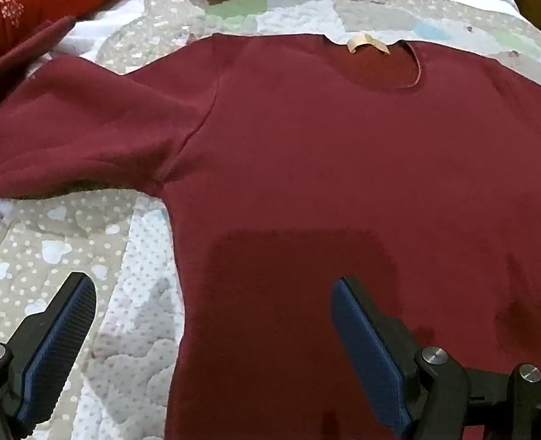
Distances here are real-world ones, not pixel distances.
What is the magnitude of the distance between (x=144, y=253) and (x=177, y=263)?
0.087ft

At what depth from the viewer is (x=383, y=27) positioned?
39.8 centimetres

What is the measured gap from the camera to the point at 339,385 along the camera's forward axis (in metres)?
0.160

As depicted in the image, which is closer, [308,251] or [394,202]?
[308,251]

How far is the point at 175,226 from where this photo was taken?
201 mm

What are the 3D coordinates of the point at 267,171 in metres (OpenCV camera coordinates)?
(-0.002, -0.029, 0.225)

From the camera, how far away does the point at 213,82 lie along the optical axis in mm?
274

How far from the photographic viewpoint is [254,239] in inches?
8.01

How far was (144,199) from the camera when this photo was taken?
0.225m

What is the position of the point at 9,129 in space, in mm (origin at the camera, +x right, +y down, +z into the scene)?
(-193, -66, 218)

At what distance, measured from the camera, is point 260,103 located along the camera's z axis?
0.862 ft

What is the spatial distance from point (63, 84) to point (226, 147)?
132 mm

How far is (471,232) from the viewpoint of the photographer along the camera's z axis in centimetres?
22.5

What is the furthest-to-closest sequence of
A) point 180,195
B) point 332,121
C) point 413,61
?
point 413,61 > point 332,121 > point 180,195

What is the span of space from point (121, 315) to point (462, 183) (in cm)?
24.3

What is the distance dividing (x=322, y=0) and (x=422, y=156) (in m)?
0.289

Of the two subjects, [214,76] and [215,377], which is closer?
[215,377]

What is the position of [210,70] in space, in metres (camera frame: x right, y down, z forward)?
(-0.048, -0.124, 0.285)

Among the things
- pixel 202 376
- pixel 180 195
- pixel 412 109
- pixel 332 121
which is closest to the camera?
pixel 202 376

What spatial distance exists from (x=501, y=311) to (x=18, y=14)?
49.6 cm

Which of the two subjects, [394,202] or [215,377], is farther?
[394,202]

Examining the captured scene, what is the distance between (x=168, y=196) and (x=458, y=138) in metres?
0.236

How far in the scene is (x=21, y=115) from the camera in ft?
0.728
